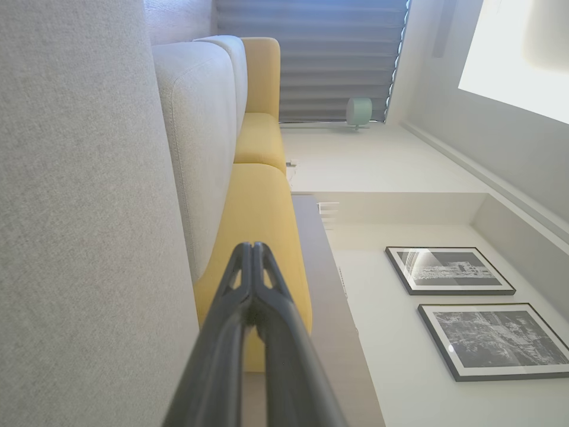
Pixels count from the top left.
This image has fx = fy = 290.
Now determine: the point at [340, 329] or the point at [403, 140], which is farther from the camera? Use a full sentence.
Of the point at [340, 329] and the point at [403, 140], the one with the larger depth is the point at [403, 140].
What's the length of the vector from the point at [340, 329] to the point at [264, 110]? Use a full sentence.
The distance separating the point at [340, 329] and the point at [264, 110] is roughly 7.4 ft.
Judging from the image, how far is the point at [74, 333] from the point at [403, 140]? Use a full sentence.
The distance separating the point at [74, 333] and the point at [403, 140] is roughly 11.7 ft.
In this image, which is closer: the point at [74, 333] or the point at [293, 40]? Use a full sentence.
Between the point at [293, 40] and the point at [74, 333], the nearer to the camera turns out to be the point at [74, 333].
How far off is the point at [332, 245] from whoever took this picture? Use a full sentence.
The distance between the lens and the point at [332, 245] is 6.8 ft.
Can you see whether the point at [359, 253] or the point at [264, 110] is farther from the camera? Use a full sentence.
Of the point at [359, 253] and the point at [264, 110], the one farther from the camera is the point at [264, 110].
How far is the point at [359, 253] away from the point at [293, 40]? Use a full sentence.
A straight line from the point at [359, 253] to the point at [293, 40] would be 8.7 ft long.
